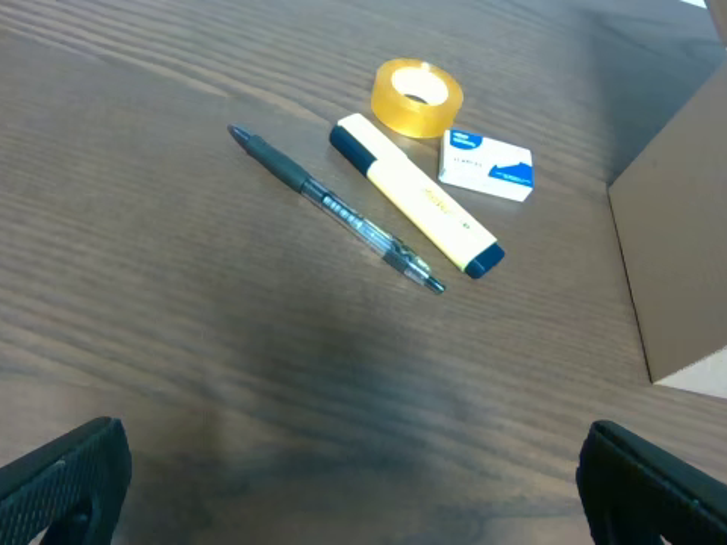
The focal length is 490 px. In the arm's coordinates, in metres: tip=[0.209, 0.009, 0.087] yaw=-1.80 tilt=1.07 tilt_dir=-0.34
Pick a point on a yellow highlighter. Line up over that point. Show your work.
Yellow highlighter: at (439, 217)
Going straight down, the gripper lands at: (289, 520)
Gap right in the picture ≈ 0.064 m
Gap up in the picture ≈ 0.141 m
Picture right, in the arm's axes = (cos(yaw), sin(yaw)) = (cos(-1.80), sin(-1.80)) = (-0.227, -0.974)
Picture up, in the arm's axes = (-sin(yaw), cos(yaw)) = (0.974, -0.227)
Move = gap right × picture right + gap up × picture up = 0.064 × (-0.227, -0.974) + 0.141 × (0.974, -0.227) = (0.123, -0.094) m
Target = tip + move = (0.209, 0.009) + (0.123, -0.094) = (0.332, -0.085) m
Length of the move = √(0.123² + (-0.094)²) = 0.155 m
Lined up to begin with (within 0.02 m)? 0.155 ≥ 0.02, so no
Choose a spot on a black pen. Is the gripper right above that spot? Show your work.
Black pen: at (288, 171)
Going straight down, the gripper lands at: (289, 520)
Gap right in the picture ≈ -0.015 m
Gap up in the picture ≈ 0.161 m
Picture right, in the arm's axes = (cos(yaw), sin(yaw)) = (cos(-1.80), sin(-1.80)) = (-0.227, -0.974)
Picture up, in the arm's axes = (-sin(yaw), cos(yaw)) = (0.974, -0.227)
Move = gap right × picture right + gap up × picture up = -0.015 × (-0.227, -0.974) + 0.161 × (0.974, -0.227) = (0.160, -0.022) m
Target = tip + move = (0.209, 0.009) + (0.160, -0.022) = (0.369, -0.013) m
Length of the move = √(0.160² + (-0.022)²) = 0.162 m
Lined up (within 0.02 m)? 0.162 ≥ 0.02, so no
